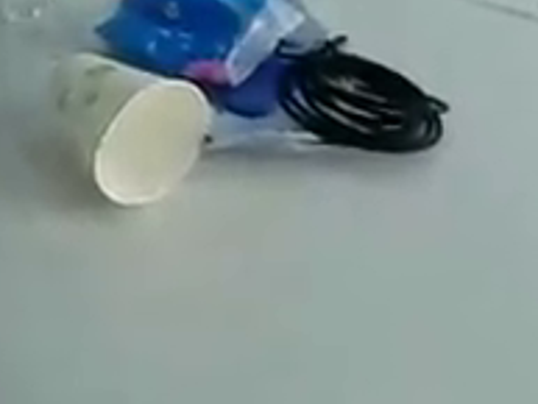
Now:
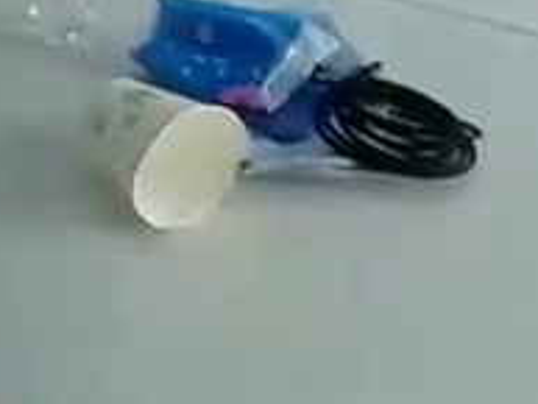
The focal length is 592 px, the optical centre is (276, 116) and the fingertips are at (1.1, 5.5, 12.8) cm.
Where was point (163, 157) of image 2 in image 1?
[125, 133]
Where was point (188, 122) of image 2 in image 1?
[151, 97]
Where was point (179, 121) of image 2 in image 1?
[142, 96]
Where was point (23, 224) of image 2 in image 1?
out of view
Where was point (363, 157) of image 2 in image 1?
[328, 131]
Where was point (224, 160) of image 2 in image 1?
[188, 135]
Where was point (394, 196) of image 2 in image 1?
[359, 170]
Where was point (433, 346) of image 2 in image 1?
[401, 324]
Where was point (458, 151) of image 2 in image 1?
[424, 125]
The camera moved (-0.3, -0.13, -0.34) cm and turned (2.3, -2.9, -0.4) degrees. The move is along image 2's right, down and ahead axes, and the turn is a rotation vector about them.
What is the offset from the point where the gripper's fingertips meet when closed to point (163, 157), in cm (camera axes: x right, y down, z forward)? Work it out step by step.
Same point in image 1: (125, 133)
Lens distortion: small
Corrected for the turn = (125, 133) rotated by (-2.3, 2.9, 0.4) degrees = (156, 156)
Disparity in x = 156 − 163 = -7 px, too small to triangulate
Estimated depth ≈ 30.4 cm
Right of the camera = (x − centre x) × depth / focal length = (163 − 276) × 30.4 / 592 = -5.8 cm
Down from the camera = (y − centre y) × depth / focal length = (157 − 116) × 30.4 / 592 = 2.1 cm
Offset = (right, down, depth) − fingertips = (-5.8, 2.1, 30.4) − (1.1, 5.5, 12.8) = (-6.9, -3.4, 17.6) cm
Between the fingers? no
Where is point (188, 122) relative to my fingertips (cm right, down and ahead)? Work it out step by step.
Same point in image 1: (151, 97)
Lens distortion: small
Corrected for the turn = (151, 97) rotated by (-2.3, 2.9, 0.4) degrees = (182, 120)
Disparity in x = 182 − 188 = -6 px, too small to triangulate
Estimated depth ≈ 30.7 cm
Right of the camera = (x − centre x) × depth / focal length = (188 − 276) × 30.7 / 592 = -4.6 cm
Down from the camera = (y − centre y) × depth / focal length = (122 − 116) × 30.7 / 592 = 0.3 cm
Offset = (right, down, depth) − fingertips = (-4.6, 0.3, 30.7) − (1.1, 5.5, 12.8) = (-5.7, -5.2, 17.9) cm
Between the fingers? no
